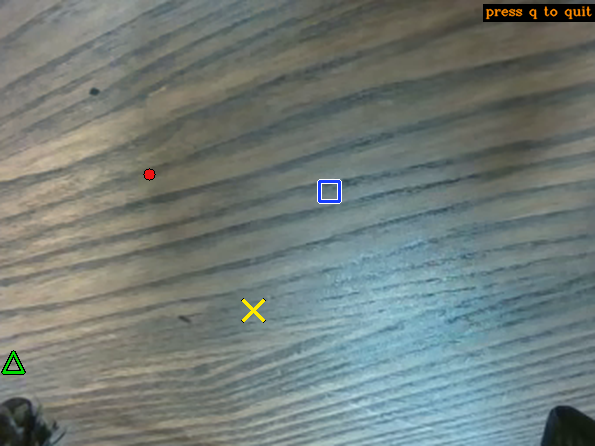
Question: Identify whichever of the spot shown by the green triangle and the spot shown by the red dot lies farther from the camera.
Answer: It would be the spot shown by the green triangle.

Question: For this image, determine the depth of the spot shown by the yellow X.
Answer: Looks like 14.8 cm.

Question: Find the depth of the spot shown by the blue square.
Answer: About 12.8 cm from the camera.

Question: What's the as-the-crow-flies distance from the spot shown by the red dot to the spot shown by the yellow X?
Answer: Around 4.4 cm.

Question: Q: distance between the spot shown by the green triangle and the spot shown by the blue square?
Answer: They're about 11.2 cm apart.

